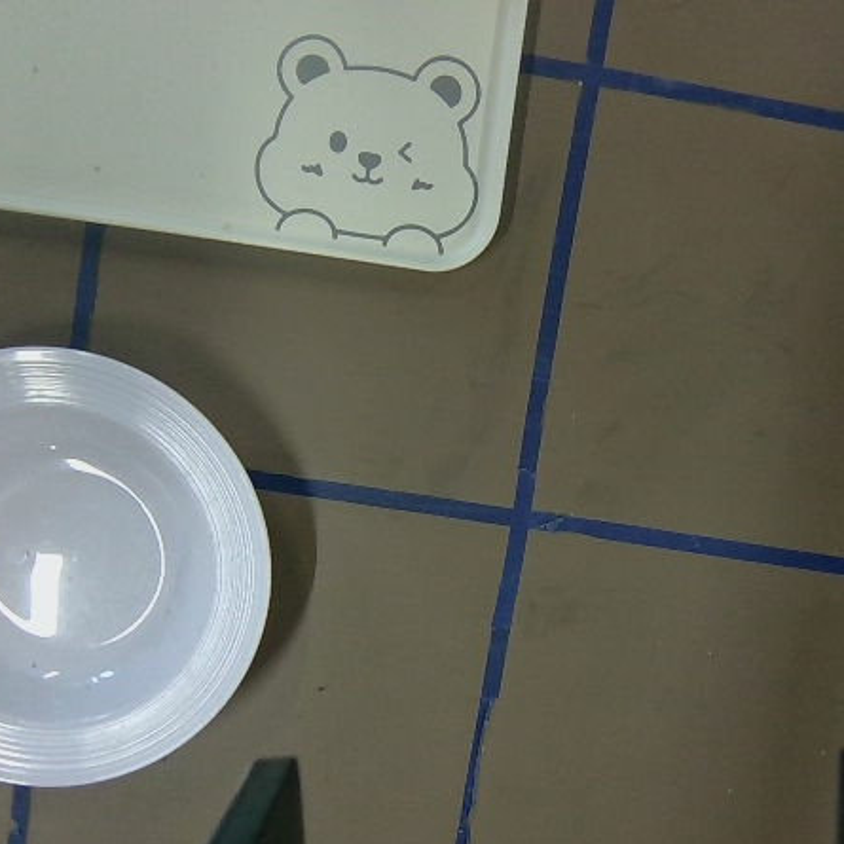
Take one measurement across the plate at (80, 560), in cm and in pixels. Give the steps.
Real size ~ 22.5 cm
Edges: (78, 351), (78, 782)
Size in pixels = 782 - 351 = 431 px
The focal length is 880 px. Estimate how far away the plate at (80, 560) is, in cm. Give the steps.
Distance = focal length * real size / size in pixels = 880 * 22.5 / 431 = 45.9 cm
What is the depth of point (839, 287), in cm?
48.5
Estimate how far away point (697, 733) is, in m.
0.501
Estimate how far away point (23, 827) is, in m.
0.483
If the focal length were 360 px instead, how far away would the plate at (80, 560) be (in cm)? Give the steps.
Distance = focal length * real size / size in pixels = 360 * 22.5 / 431 = 18.8 cm
